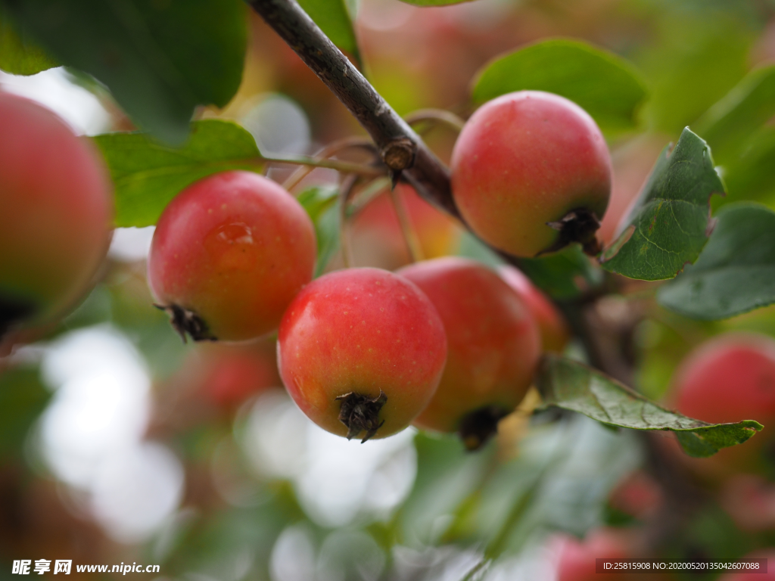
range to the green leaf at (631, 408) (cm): 13
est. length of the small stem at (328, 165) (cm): 2
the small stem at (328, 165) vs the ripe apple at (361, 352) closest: ripe apple
